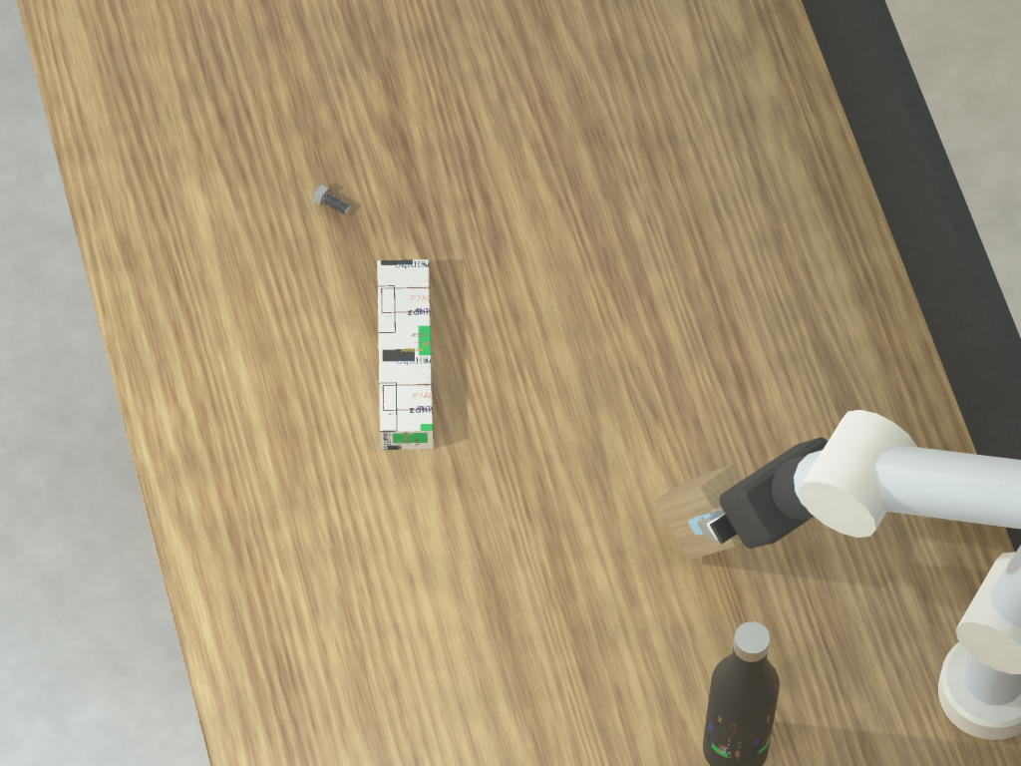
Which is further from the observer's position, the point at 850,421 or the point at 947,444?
the point at 947,444

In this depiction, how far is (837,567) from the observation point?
329.3 cm

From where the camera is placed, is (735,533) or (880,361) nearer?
(735,533)

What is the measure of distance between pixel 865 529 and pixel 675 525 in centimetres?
36.2

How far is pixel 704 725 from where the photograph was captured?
321.3cm

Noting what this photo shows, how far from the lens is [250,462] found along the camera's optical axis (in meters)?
3.344

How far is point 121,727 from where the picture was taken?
386.5 cm

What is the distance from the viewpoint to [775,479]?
3053 millimetres

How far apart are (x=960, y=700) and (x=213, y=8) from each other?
1.061m

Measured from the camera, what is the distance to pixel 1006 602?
9.912ft

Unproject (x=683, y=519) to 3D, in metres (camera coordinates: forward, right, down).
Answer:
(3.251, 0.160, 0.126)

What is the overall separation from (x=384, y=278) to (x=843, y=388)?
1.490ft

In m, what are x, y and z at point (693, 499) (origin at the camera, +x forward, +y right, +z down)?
(3.216, 0.167, 0.106)

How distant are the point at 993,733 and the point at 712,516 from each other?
325mm

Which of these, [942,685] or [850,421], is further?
[942,685]

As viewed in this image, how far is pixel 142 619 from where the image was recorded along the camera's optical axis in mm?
3929

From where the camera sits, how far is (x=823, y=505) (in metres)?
2.945

